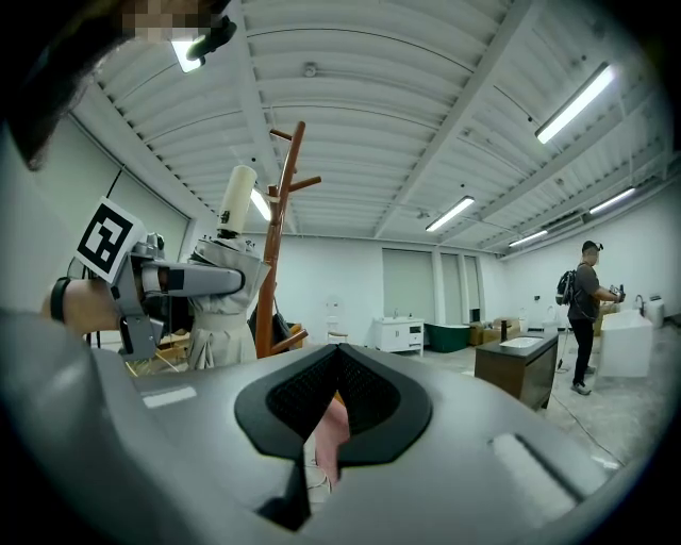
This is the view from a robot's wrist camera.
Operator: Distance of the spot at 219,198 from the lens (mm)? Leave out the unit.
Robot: 2430
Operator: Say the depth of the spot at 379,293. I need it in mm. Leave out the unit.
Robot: 3473
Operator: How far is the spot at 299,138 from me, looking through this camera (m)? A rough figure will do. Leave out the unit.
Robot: 0.41
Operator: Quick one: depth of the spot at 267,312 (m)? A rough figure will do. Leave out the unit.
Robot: 0.30
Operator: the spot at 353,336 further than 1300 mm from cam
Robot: Yes.
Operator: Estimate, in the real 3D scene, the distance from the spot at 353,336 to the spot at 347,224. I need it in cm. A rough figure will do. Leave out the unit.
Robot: 241
